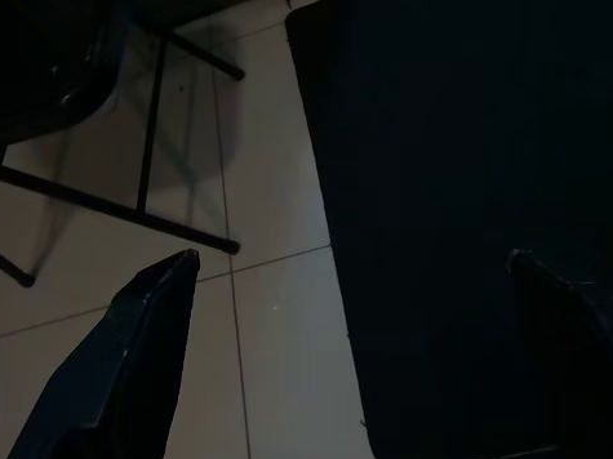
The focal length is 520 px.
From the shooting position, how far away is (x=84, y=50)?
2.122 ft

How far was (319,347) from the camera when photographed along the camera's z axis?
835 mm

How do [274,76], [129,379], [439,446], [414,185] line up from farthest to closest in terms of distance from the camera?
1. [274,76]
2. [414,185]
3. [439,446]
4. [129,379]

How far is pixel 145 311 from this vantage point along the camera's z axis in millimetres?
84

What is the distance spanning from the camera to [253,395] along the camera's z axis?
2.737 feet

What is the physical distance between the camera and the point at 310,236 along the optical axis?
92.1cm

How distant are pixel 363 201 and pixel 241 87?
42.1cm

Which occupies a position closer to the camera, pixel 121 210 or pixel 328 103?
pixel 121 210

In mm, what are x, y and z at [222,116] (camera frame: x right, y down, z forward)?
(-181, -244, 1110)

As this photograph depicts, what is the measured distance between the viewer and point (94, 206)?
30.57 inches

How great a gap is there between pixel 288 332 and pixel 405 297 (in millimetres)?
201

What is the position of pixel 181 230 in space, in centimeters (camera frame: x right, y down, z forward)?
(-21.0, 0.1, 87.2)

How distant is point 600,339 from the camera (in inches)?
3.06

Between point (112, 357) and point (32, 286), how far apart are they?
3.664 feet

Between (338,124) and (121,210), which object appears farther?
(338,124)

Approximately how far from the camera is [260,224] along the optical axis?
3.158ft

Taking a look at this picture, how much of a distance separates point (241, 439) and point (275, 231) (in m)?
0.351

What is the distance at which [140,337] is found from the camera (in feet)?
0.261

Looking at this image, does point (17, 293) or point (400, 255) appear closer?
point (400, 255)

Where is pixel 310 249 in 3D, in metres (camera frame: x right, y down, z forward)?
(0.007, 0.035, 0.910)

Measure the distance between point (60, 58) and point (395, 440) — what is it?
68.9cm

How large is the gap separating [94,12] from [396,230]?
56.2 cm

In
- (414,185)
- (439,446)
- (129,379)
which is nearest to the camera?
(129,379)
